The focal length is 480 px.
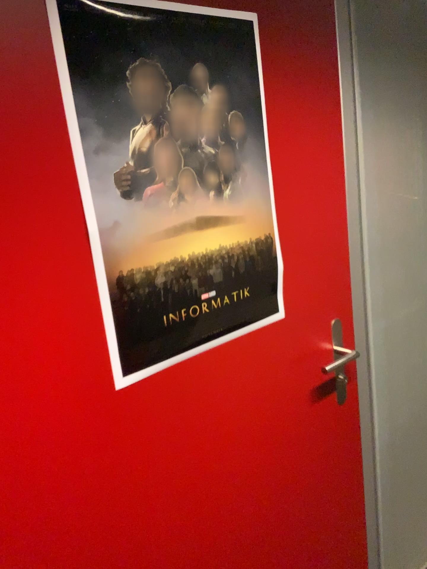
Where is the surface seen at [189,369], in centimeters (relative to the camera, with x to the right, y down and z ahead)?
(-4, 17, 91)

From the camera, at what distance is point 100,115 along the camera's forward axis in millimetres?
735

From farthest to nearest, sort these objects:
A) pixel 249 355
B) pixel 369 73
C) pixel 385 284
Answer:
pixel 385 284, pixel 369 73, pixel 249 355

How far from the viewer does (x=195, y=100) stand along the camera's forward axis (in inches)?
33.1

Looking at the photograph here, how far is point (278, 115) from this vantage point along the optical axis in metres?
1.01

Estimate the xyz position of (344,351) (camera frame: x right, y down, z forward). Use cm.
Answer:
(33, 18, 119)

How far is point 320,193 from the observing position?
1.12 m

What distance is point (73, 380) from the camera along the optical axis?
764 millimetres

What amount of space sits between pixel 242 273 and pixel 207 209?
0.52 feet

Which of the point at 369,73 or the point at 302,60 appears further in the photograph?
the point at 369,73

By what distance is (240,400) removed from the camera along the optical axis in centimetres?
101

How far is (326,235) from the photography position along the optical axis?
3.79 feet

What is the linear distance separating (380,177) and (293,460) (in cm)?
78

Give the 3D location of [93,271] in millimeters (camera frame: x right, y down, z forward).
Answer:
(-190, -11, 762)

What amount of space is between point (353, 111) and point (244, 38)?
1.30ft

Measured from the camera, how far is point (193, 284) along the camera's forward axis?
0.89 m

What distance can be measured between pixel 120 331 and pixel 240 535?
23.1 inches

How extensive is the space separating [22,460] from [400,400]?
1.15 meters

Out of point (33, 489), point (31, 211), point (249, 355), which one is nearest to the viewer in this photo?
point (31, 211)

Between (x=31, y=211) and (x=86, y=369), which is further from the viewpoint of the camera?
(x=86, y=369)

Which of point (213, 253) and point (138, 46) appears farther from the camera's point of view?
point (213, 253)

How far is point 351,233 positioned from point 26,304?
81 cm

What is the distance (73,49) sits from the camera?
2.29 feet
